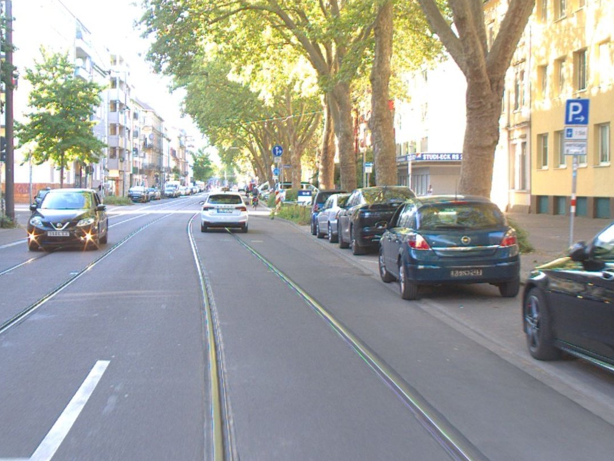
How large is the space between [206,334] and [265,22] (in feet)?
143

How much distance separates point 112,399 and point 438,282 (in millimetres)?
7107

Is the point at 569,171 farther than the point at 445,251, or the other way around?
the point at 569,171

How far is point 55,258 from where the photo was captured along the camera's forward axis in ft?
69.1

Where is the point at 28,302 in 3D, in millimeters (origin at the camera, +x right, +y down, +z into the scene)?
(-3904, 966, 12867)

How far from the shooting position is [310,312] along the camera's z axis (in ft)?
39.4

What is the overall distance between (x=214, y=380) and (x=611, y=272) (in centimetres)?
328

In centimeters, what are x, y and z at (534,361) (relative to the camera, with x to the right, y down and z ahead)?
(210, 115, 878)

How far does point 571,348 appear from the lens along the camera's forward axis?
821 cm

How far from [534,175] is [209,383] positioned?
44.5 metres

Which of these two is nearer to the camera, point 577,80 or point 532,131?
point 577,80

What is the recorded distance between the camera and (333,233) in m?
28.0

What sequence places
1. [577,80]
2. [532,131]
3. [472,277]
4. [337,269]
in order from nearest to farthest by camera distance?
1. [472,277]
2. [337,269]
3. [577,80]
4. [532,131]

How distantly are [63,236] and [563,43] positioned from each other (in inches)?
1192

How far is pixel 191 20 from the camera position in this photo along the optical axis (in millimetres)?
42258

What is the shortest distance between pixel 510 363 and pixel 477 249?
15.5ft

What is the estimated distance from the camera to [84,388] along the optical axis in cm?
710

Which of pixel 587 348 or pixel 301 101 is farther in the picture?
pixel 301 101

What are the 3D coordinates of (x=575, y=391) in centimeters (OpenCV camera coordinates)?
(212, 121, 753)

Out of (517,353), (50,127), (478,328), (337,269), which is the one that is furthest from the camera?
(50,127)

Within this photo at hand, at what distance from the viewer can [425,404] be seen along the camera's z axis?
7021mm

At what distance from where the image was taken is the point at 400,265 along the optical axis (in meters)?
14.1

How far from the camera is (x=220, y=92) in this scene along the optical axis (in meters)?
76.7
